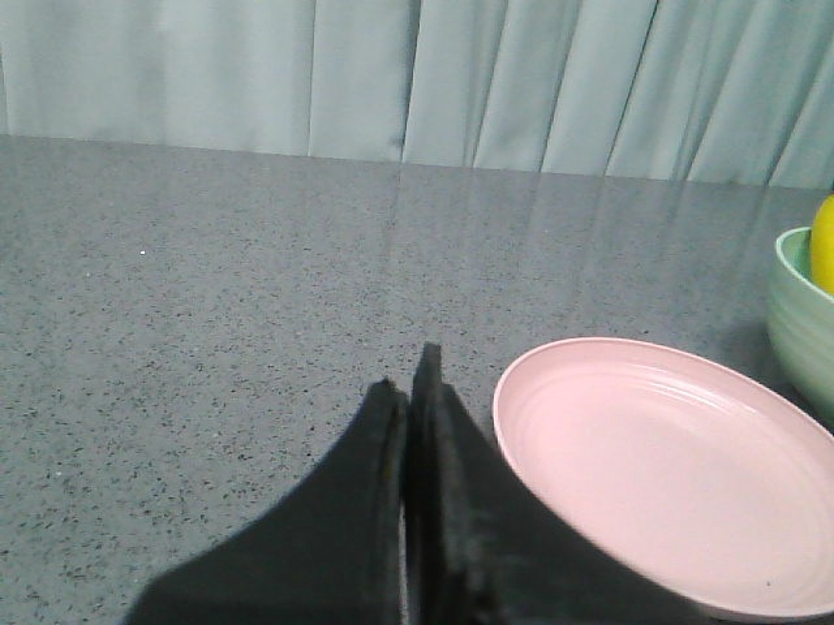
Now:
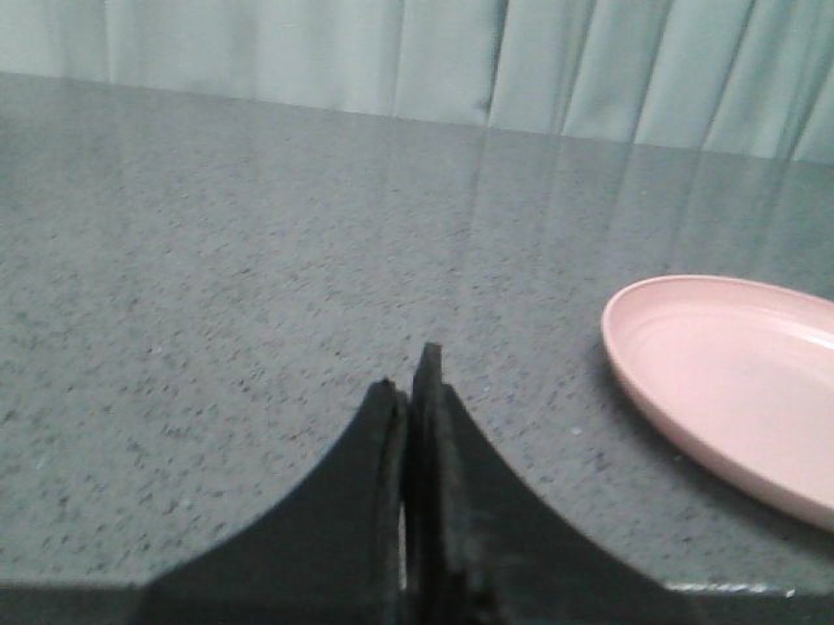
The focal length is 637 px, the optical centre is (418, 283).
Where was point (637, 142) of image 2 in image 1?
[544, 171]
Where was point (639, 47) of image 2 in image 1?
[542, 80]
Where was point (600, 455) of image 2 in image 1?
hidden
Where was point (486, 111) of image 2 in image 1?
[400, 146]
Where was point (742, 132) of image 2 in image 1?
[642, 154]
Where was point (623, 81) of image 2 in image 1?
[529, 112]
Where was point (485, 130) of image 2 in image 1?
[400, 167]
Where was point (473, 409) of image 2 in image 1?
hidden
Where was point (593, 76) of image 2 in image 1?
[501, 108]
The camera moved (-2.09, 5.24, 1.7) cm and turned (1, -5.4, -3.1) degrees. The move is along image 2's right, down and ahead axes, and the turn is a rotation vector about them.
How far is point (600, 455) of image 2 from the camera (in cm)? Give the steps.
Same point in image 1: hidden, so can't triangulate
Depth: about 26.8 cm
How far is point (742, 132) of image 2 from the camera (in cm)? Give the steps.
Same point in image 1: (642, 154)
Lens distortion: small
Without the rotation = (642, 154) rotated by (-1, 5.4, 3.1) degrees = (718, 175)
Parallax in y = 175 - 132 = 43 px
Pixels from centre = 175 - 283 = -108 px
Depth = (focal length * move down - pixels from centre * move ahead) / parallax = (637 * 5.24 - (-108) * 1.7) / 43 = (3337.88 - (-183.6)) / 43 = 3521.48 / 43 = 81.9 cm
